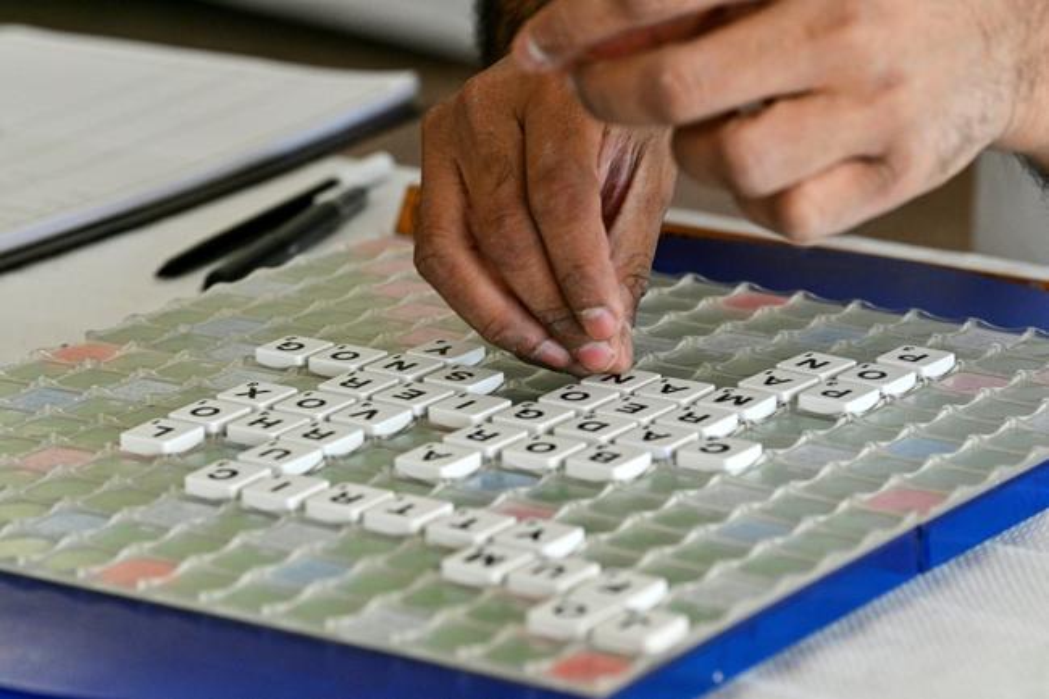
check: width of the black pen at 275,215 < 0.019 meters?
Yes

